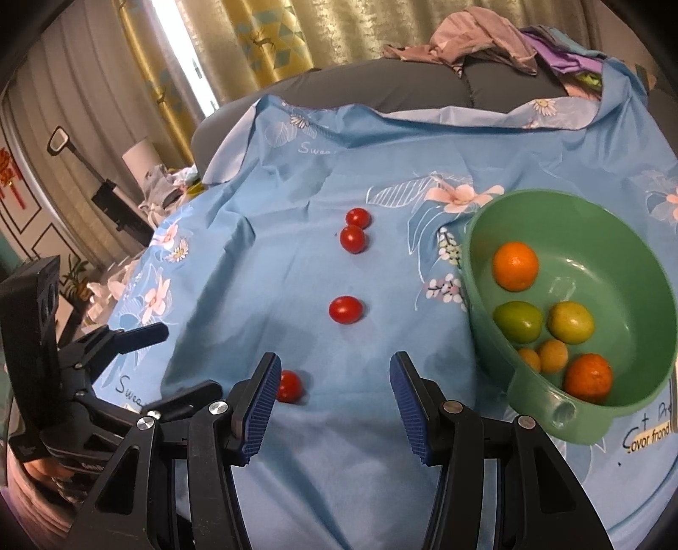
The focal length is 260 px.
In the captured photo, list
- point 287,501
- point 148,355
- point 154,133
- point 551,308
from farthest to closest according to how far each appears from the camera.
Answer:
point 154,133
point 148,355
point 551,308
point 287,501

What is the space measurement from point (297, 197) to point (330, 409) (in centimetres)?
29.9

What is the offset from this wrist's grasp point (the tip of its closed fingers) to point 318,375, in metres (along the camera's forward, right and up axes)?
(0.085, -0.017, -0.036)

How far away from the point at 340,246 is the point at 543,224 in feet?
0.766

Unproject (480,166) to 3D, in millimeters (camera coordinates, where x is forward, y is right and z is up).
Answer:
(343, 231, 202)

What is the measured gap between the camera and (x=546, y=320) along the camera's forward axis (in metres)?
0.173

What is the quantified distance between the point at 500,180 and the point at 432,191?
0.122 m

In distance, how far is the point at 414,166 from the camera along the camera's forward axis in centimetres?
38.9

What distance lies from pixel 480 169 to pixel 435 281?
0.856 ft

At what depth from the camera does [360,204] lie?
33.0 cm

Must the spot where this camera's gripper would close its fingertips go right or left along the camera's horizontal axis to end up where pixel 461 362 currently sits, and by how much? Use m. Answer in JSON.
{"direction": "right", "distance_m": 0.081}

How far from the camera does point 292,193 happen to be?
14.55 inches

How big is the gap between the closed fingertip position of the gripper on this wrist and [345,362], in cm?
9.0

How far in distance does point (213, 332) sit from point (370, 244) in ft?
0.700

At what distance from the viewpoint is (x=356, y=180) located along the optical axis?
0.391 m

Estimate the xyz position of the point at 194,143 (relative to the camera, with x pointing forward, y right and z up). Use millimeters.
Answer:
(603, -428, 440)

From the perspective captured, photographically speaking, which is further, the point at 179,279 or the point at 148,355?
the point at 179,279

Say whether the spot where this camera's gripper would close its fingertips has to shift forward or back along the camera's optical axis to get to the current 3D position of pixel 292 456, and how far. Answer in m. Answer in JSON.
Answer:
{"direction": "forward", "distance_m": 0.031}

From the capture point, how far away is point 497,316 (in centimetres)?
18.1

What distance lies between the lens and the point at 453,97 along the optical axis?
420 mm

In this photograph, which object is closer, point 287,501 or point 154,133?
point 287,501

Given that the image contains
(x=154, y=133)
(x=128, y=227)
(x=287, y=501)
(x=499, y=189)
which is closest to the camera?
(x=287, y=501)

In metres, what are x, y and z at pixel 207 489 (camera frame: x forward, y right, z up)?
(0.042, -0.031, -0.047)

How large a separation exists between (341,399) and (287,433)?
48 mm

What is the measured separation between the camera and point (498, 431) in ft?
0.212

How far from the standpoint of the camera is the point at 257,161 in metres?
0.548

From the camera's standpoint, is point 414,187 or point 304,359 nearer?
point 304,359
